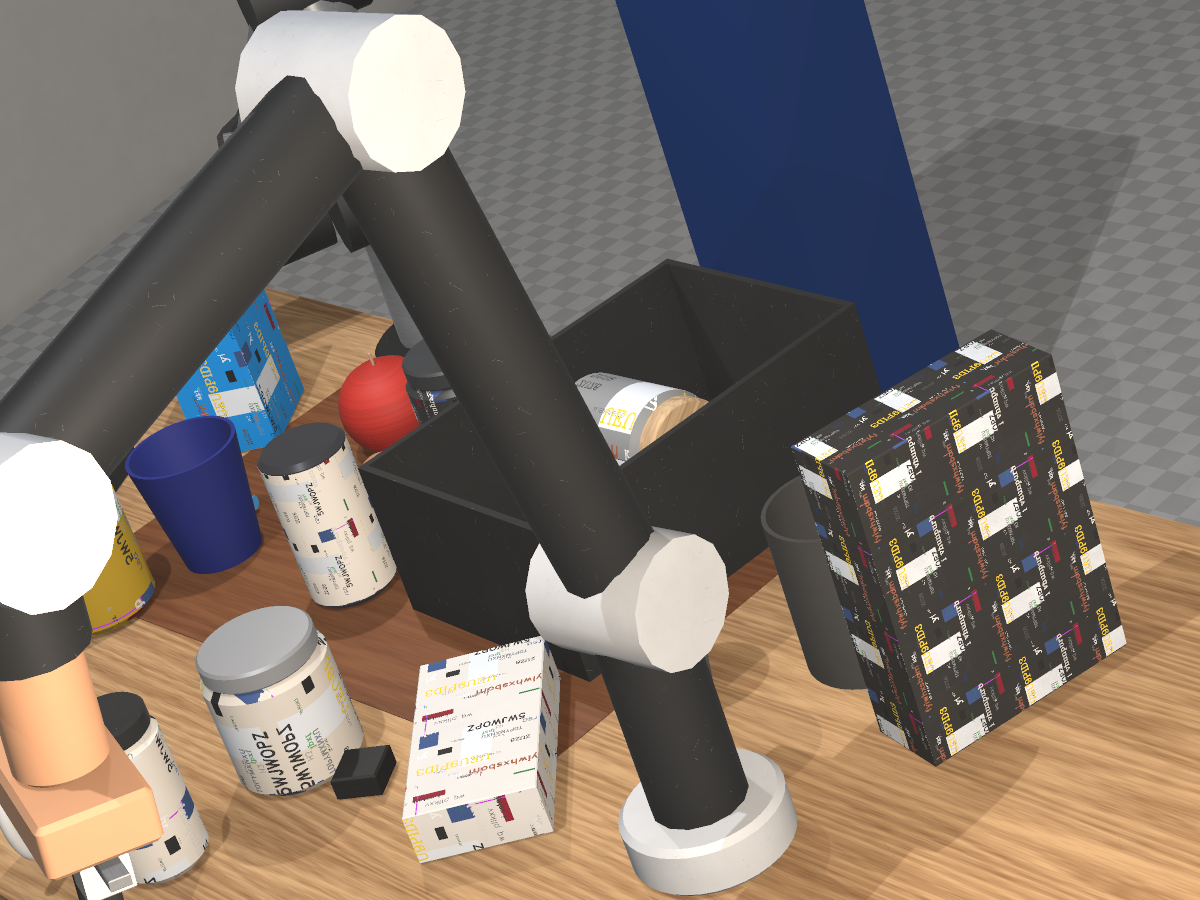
Which one is deeper in the image, the can at 327,515 or the point at 964,671?
the can at 327,515
Depth of the box at 483,750 from the viewer? A rough figure will do.
approx. 1.9 meters
Which one is less deep in the scene, the block at 363,772 or the point at 709,386?
the block at 363,772
Tell me the distance from the viewpoint to the point at 248,533. A rough figure will do.
approx. 2.3 meters
How far is the block at 363,772 away from the point at 906,300? A rough figure will do.
approx. 1.7 meters
What's the depth to the point at 91,526? A rough figure will do.
approx. 1.3 meters
Does the point at 458,587 sit beyond the 2.8 meters mark from the camera?
no
